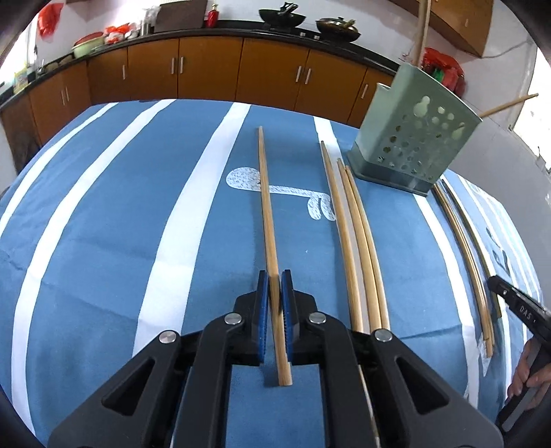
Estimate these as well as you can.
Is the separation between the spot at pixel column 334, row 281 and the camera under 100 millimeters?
no

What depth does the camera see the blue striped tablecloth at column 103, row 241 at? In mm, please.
approx. 118 millimeters

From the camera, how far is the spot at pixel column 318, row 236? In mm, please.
approx. 160 millimeters

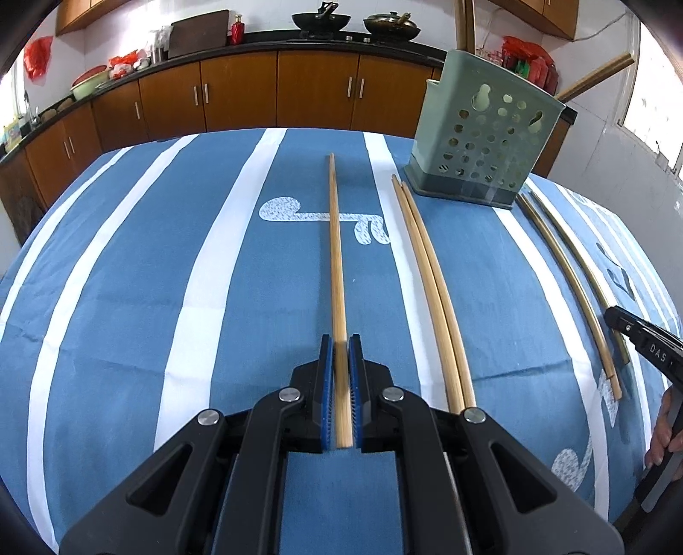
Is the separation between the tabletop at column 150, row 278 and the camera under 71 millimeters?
no

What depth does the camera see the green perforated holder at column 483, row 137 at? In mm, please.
approx. 182 millimeters

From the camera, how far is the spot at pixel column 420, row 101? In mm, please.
approx. 1081 millimeters

